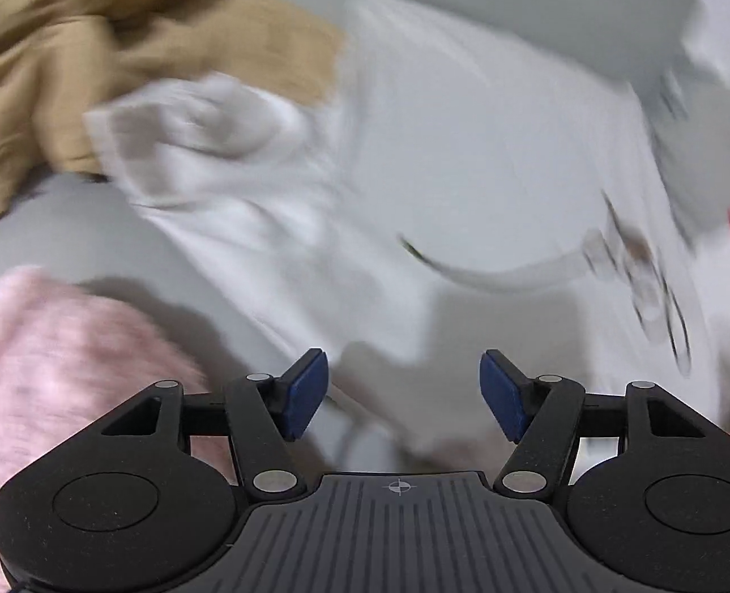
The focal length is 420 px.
**Question:** What's the distance from my viewpoint to the spot at (444,21)?
[A] 24.0 centimetres
[B] 227.6 centimetres
[C] 50.8 centimetres
[D] 107.5 centimetres
**Answer:** C

**Question:** Find the real distance, not the image one, between the spot at (389,119) and the spot at (470,125).
[A] 8.7 centimetres
[B] 19.0 centimetres
**Answer:** A

**Question:** Guess how far the spot at (361,503) is from the lens.
[A] 6.0 centimetres
[B] 2.7 centimetres
[C] 1.3 centimetres
**Answer:** A

**Question:** Camera-to-spot at (509,351) range?
[A] 24.2 centimetres
[B] 216.2 centimetres
[C] 50.2 centimetres
[D] 104.2 centimetres
**Answer:** A

**Question:** Give me the depth of the spot at (520,180).
[A] 75.6 centimetres
[B] 16.6 centimetres
[C] 35.5 centimetres
[D] 7.8 centimetres
**Answer:** C

**Question:** In the actual world, the spot at (256,143) is how far from the spot at (509,351)?
[A] 6.6 centimetres
[B] 22.6 centimetres
[C] 15.0 centimetres
[D] 10.0 centimetres
**Answer:** B

**Question:** what's the real distance the spot at (444,21) to the spot at (361,503)
[A] 62.7 centimetres
[B] 38.0 centimetres
**Answer:** A

**Question:** From where this photo was taken, how far away is the spot at (470,125)?
[A] 248.5 centimetres
[B] 38.3 centimetres
[C] 133.2 centimetres
[D] 71.4 centimetres
**Answer:** B

